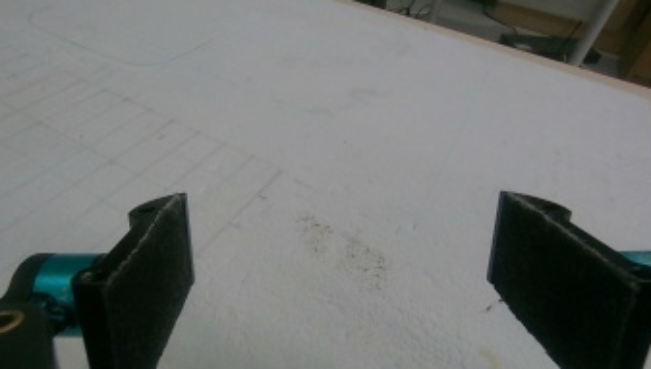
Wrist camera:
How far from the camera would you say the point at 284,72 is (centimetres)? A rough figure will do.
32 cm.

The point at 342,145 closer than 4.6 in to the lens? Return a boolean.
False

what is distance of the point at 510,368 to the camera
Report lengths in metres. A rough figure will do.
0.16 m.

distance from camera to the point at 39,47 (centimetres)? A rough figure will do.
30 cm.

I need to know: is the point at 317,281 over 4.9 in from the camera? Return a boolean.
True

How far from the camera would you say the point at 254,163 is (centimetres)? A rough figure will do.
23 cm.

